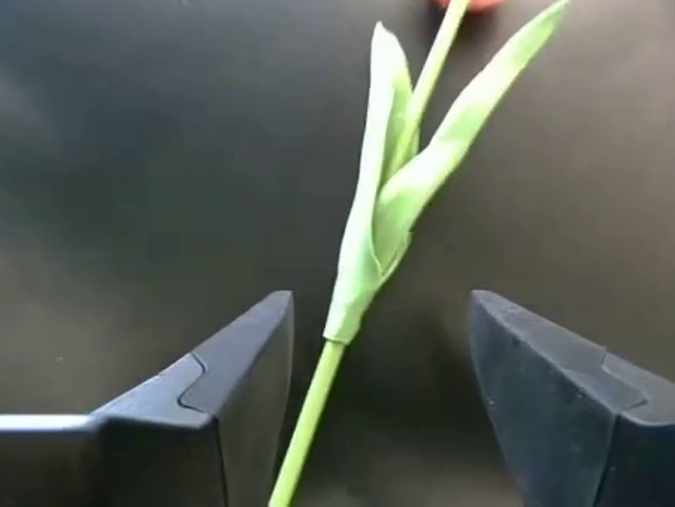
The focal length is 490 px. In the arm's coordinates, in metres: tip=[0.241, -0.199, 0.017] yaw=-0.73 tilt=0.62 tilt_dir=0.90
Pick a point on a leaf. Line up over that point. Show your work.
Leaf: pixel (411, 187)
Going straight down, the gripper lands at: (387, 327)
Offset right in the image ≈ 0.006 m
Offset up in the image ≈ 0.035 m
Image right, in the arm's axes = (cos(yaw), sin(yaw)) = (cos(-0.73), sin(-0.73)) = (0.745, -0.667)
Image up, in the arm's axes = (-sin(yaw), cos(yaw)) = (0.667, 0.745)
Move = offset right * image right + offset up * image up = 0.006 * (0.745, -0.667) + 0.035 * (0.667, 0.745) = (0.028, 0.022) m
Target = tip + move = (0.241, -0.199) + (0.028, 0.022) = (0.269, -0.177) m
Length of the move = sqrt(0.028^2 + 0.022^2) = 0.036 m
Lined up already (within 0.02 m)? 0.036 >= 0.02, so no
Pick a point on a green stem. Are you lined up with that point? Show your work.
Green stem: pixel (314, 401)
Going straight down, the gripper lands at: (387, 327)
Offset right in the image ≈ -0.020 m
Offset up in the image ≈ -0.020 m
Image right, in the arm's axes = (cos(yaw), sin(yaw)) = (cos(-0.73), sin(-0.73)) = (0.745, -0.667)
Image up, in the arm's axes = (-sin(yaw), cos(yaw)) = (0.667, 0.745)
Move = offset right * image right + offset up * image up = -0.020 * (0.745, -0.667) + (-0.020) * (0.667, 0.745) = (-0.028, -0.002) m
Target = tip + move = (0.241, -0.199) + (-0.028, -0.002) = (0.213, -0.201) m
Length of the move = sqrt((-0.028)^2 + (-0.002)^2) = 0.028 m
Lined up (within 0.02 m)? 0.028 >= 0.02, so no
